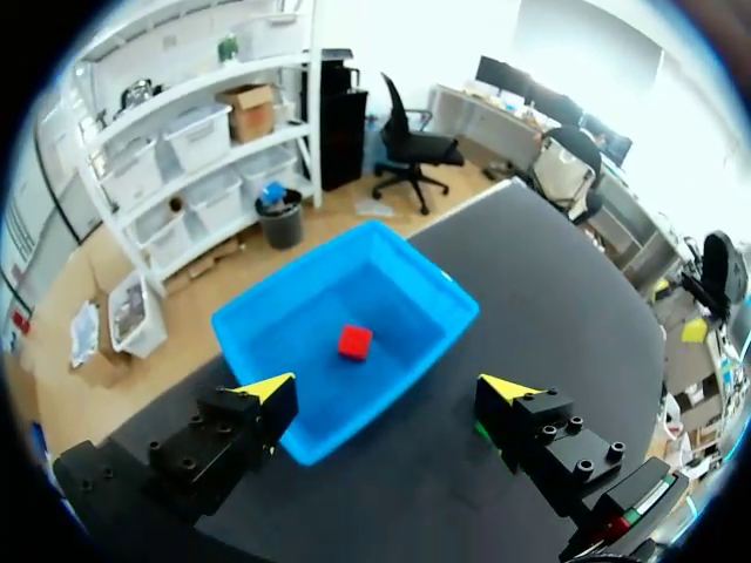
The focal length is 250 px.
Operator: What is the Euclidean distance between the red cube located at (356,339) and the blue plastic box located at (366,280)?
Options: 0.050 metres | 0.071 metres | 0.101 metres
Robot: 0.101 metres
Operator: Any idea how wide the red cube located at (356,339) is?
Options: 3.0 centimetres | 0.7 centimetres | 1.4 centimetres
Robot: 3.0 centimetres
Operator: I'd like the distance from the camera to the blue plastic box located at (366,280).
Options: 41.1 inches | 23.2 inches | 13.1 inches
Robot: 13.1 inches
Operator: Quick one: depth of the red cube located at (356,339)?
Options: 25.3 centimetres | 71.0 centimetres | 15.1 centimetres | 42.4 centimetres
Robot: 25.3 centimetres
